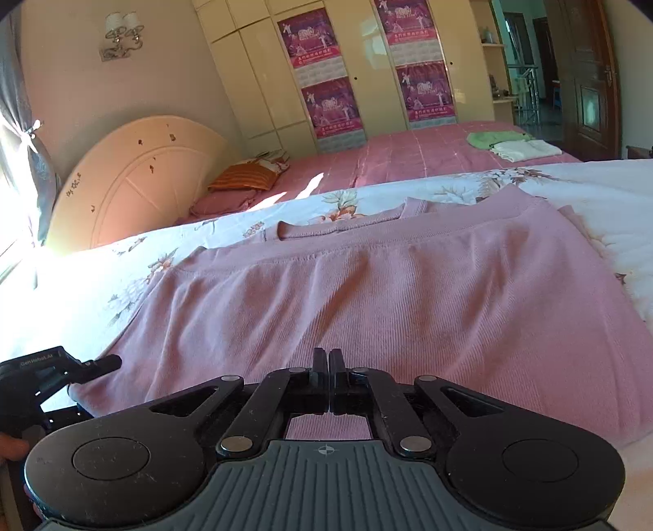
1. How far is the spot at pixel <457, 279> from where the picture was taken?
223 mm
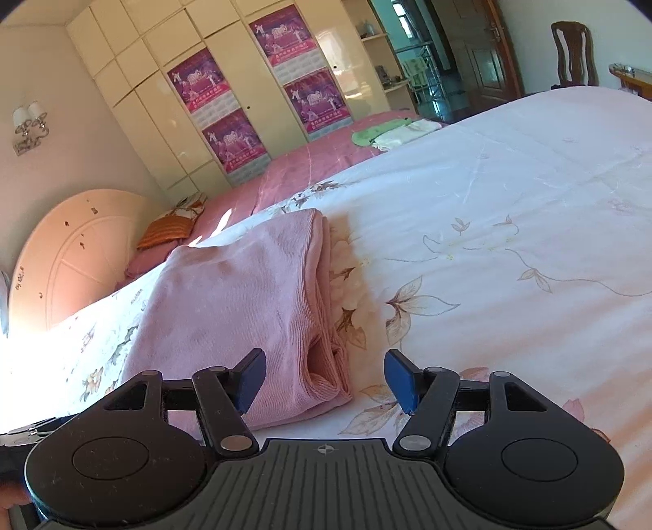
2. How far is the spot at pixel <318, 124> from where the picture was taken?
2170 mm
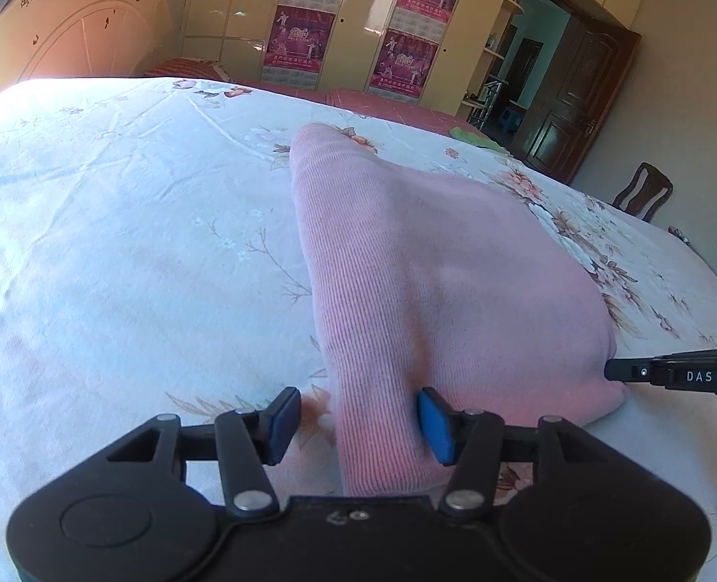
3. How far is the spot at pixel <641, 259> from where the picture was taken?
480 mm
